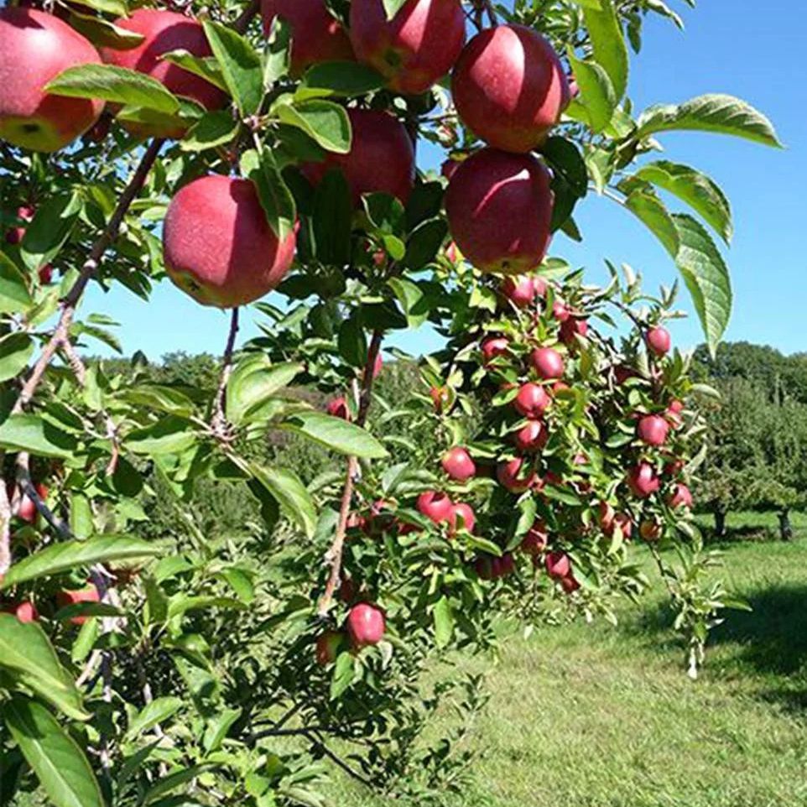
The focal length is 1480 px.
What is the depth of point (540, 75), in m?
0.858
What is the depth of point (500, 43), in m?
0.854
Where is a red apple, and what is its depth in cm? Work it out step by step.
Position in the image: (223, 243)
Opposite edges: (180, 190), (263, 294)
Apparent span = sqrt((263 - 180)**2 + (294 - 190)**2) = 133 px
Actual span ~ 7.7 cm
Distance from the camera = focal length * actual span / apparent span = 1480 * 7.7 / 133 = 85.7 cm
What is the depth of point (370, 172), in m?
0.898
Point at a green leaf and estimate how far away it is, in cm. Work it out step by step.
Position in the image: (709, 118)
Opposite edges: (642, 115), (773, 125)
Apparent span = sqrt((773 - 642)**2 + (125 - 115)**2) = 131 px
Actual span ~ 7.7 cm
Distance from the camera = focal length * actual span / apparent span = 1480 * 7.7 / 131 = 87.0 cm
